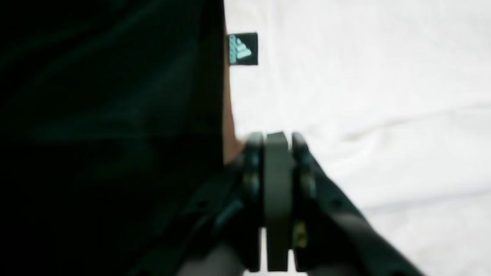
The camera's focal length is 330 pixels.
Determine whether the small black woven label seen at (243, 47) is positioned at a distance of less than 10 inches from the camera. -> Yep
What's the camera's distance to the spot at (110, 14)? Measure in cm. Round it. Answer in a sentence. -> The range from the camera to the spot at (110, 14) is 21 centimetres.
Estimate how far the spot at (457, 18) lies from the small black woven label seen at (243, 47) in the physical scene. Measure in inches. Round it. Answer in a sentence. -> The vector from the small black woven label seen at (243, 47) to the spot at (457, 18) has a length of 5 inches.
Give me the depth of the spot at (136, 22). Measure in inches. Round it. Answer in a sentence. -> The estimated depth of the spot at (136, 22) from the camera is 8 inches.
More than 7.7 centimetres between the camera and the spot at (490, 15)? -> Yep
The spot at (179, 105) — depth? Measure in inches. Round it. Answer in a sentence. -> From the viewpoint of this photo, the spot at (179, 105) is 8 inches away.
